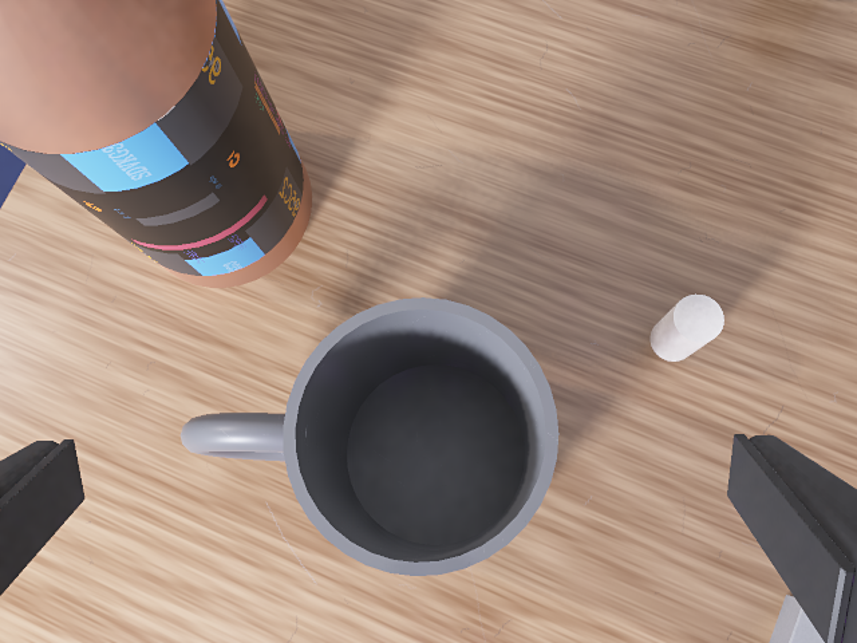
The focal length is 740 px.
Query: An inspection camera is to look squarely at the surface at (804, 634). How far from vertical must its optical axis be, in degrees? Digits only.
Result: 0
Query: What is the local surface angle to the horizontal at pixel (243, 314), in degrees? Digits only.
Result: 0
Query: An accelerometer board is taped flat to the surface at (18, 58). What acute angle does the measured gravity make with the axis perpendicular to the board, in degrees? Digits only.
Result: 61
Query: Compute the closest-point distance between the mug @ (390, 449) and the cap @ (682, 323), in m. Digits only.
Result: 0.050
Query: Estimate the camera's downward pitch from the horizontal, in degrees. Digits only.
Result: 76
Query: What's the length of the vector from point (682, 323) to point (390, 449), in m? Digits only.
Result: 0.102
